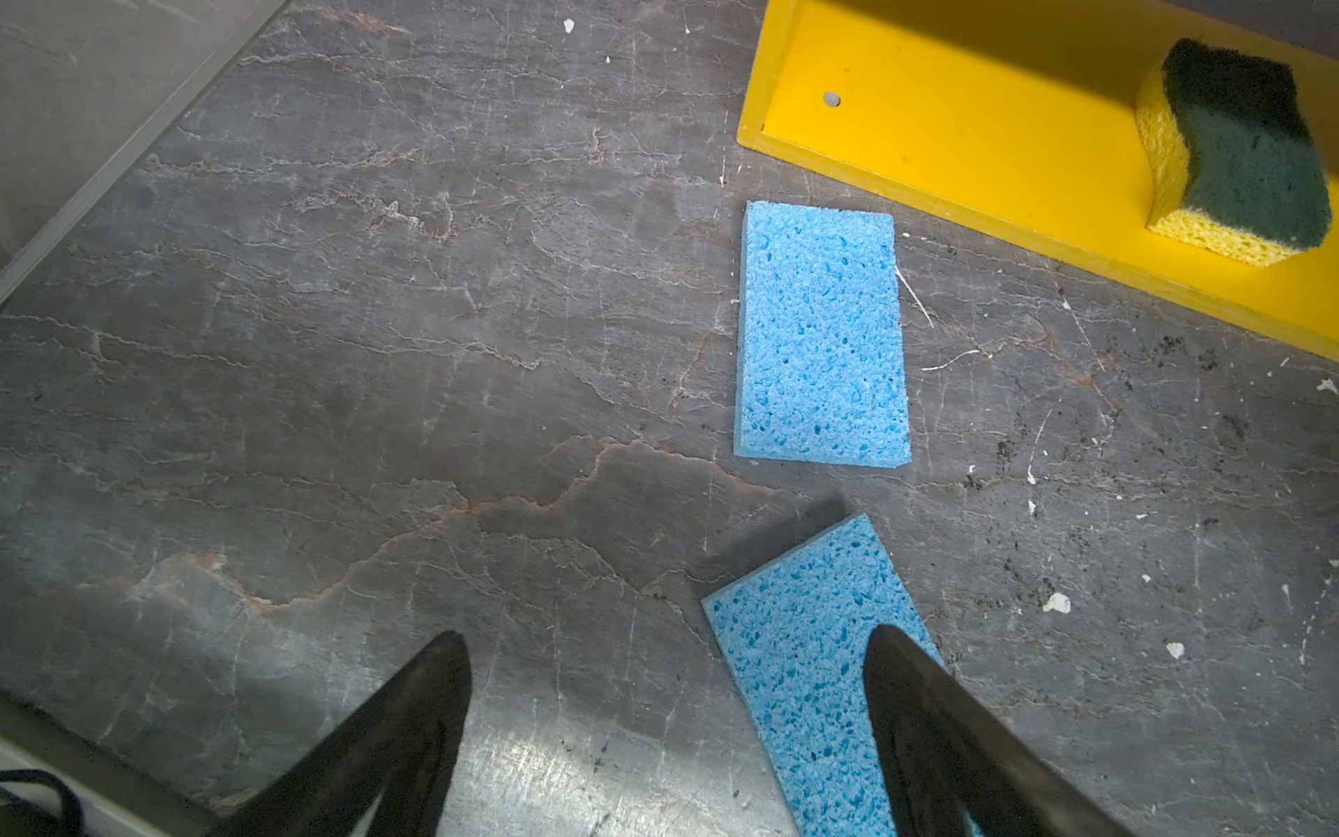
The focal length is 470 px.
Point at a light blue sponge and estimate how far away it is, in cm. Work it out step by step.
Position in the image: (820, 402)
Endpoints: (821, 462), (831, 209)
Size in the image = √((831 − 821)² + (462 − 209)²) = 253 px
Physical size ≈ 12.2 cm
Depth = focal length × physical size / size in the image = 470 × 12.2 / 253 = 22.7 cm
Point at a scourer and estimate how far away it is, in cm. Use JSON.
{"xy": [1215, 181], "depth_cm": 23.0}
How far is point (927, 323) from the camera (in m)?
0.240
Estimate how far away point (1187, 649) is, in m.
0.202
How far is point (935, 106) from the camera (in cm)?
26.1
